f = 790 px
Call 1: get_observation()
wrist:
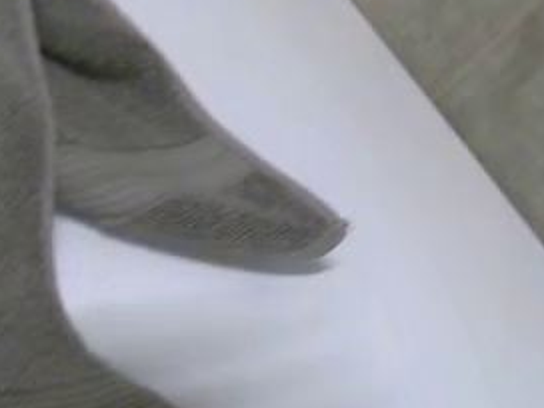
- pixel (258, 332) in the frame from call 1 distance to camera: 14.6 inches
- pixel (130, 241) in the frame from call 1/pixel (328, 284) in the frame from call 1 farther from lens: pixel (328, 284) in the frame from call 1
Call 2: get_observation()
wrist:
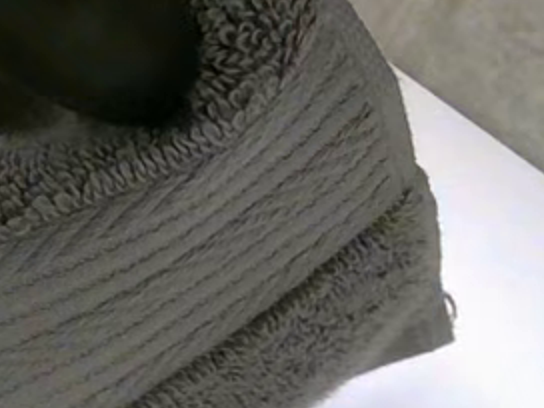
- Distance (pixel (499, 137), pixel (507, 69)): 2.4 inches
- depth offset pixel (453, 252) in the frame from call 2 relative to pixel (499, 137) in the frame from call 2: -8.6 inches
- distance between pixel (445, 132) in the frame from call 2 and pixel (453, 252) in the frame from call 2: 7.9 inches
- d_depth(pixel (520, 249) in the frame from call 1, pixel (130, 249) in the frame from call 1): 11.7 inches
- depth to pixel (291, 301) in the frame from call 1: 15.9 inches
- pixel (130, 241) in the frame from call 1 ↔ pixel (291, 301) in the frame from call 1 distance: 3.7 inches
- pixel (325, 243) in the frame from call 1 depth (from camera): 16.7 inches
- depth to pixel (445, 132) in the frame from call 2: 26.8 inches
